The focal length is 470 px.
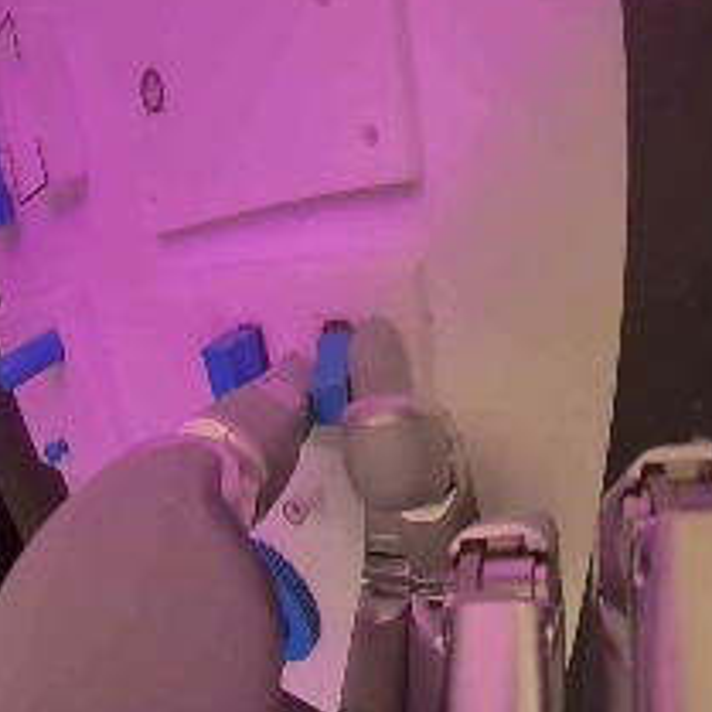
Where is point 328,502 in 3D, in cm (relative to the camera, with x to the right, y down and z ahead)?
(-1.1, 4.6, 17.9)

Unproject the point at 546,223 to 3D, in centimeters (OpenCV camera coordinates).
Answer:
(4.5, -2.6, 10.6)

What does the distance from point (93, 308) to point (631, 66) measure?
0.788 ft

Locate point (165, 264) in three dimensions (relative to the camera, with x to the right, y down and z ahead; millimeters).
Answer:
(-77, -32, 182)

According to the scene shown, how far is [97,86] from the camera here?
168mm

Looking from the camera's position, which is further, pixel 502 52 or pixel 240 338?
pixel 240 338

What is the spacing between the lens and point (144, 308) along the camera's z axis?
19.8cm

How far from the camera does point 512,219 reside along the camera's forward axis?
0.110 meters

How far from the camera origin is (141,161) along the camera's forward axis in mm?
166

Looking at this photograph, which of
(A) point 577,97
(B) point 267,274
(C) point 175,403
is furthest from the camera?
(C) point 175,403

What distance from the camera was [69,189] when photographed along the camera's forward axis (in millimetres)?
200

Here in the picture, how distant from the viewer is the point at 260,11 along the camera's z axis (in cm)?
12.2

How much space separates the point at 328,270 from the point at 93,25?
0.132m

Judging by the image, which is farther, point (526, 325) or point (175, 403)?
point (175, 403)

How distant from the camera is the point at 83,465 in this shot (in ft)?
0.913

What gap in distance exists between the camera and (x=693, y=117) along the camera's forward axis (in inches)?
3.30

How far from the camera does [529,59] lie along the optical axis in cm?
9.6

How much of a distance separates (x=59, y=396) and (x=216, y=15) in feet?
0.725

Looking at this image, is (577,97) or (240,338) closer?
(577,97)

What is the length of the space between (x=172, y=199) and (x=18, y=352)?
0.136 metres

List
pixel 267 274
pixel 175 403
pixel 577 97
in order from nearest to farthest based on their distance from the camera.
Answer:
pixel 577 97 < pixel 267 274 < pixel 175 403

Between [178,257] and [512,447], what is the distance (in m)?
0.134

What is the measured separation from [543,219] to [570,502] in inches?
2.52
